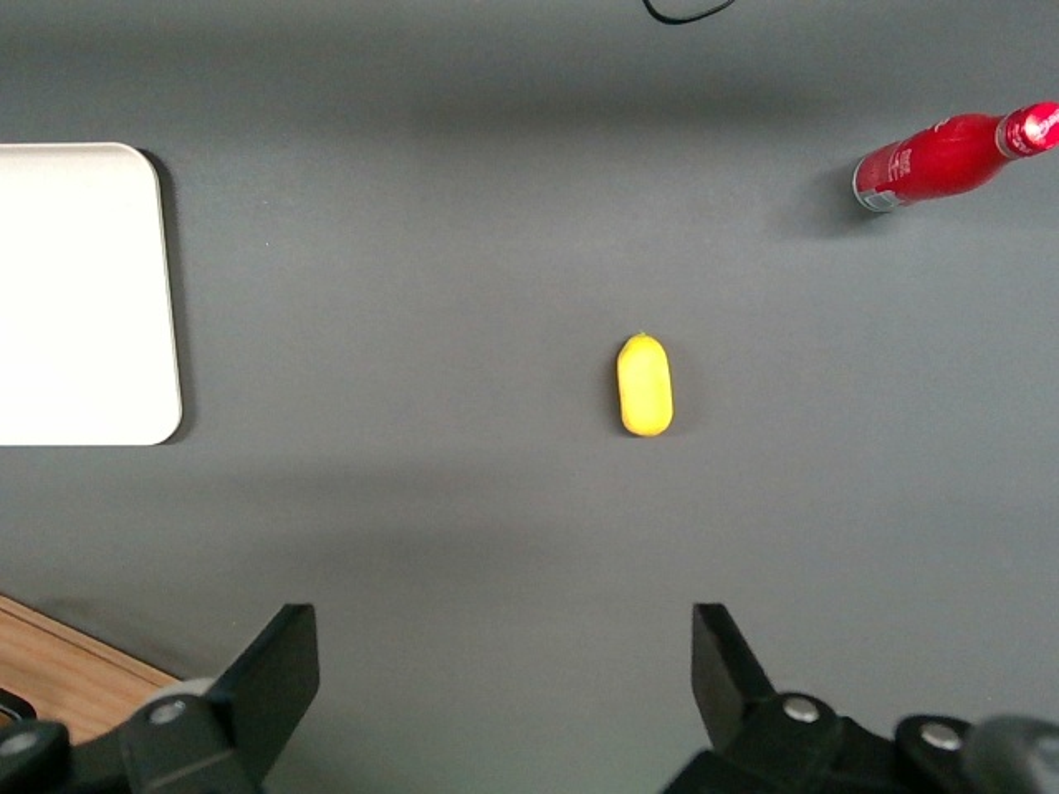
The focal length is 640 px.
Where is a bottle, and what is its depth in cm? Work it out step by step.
Location: (950, 157)
Opposite edges: (946, 119), (970, 190)
Apparent span = sqrt((970 - 946)**2 + (190 - 119)**2) = 75 px
Real span ~ 5.0 cm
Distance from the camera = focal length * real span / apparent span = 640 * 5.0 / 75 = 42.7 cm
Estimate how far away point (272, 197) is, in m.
0.55
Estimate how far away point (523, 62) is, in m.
0.53
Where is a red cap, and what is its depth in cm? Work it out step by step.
Location: (1031, 128)
Opposite edges: (1030, 106), (1030, 154)
Apparent span = 154 - 106 = 48 px
Real span ~ 2.6 cm
Distance from the camera = focal length * real span / apparent span = 640 * 2.6 / 48 = 34.7 cm
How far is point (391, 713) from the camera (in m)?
0.63
